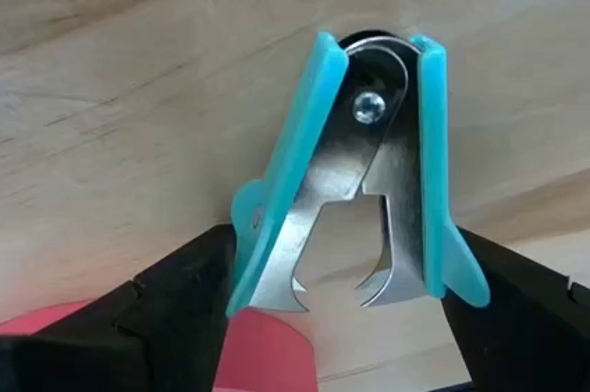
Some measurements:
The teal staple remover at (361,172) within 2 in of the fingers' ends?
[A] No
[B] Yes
B
